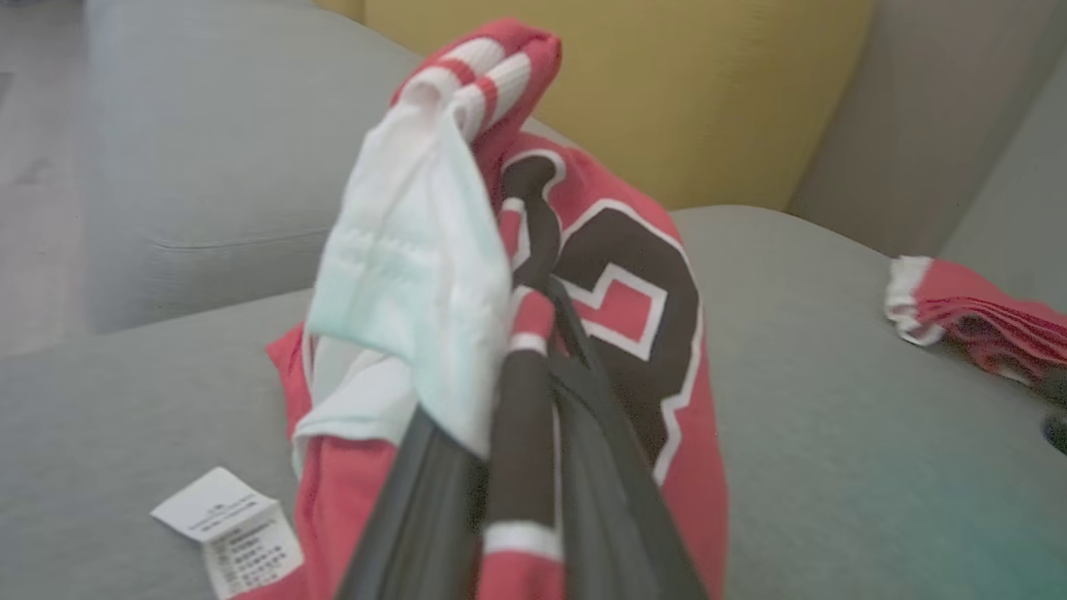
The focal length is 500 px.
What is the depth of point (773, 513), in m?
0.198
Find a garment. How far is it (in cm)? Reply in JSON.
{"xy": [1022, 340], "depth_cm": 30.1}
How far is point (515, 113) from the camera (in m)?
0.104
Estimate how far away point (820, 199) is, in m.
0.791
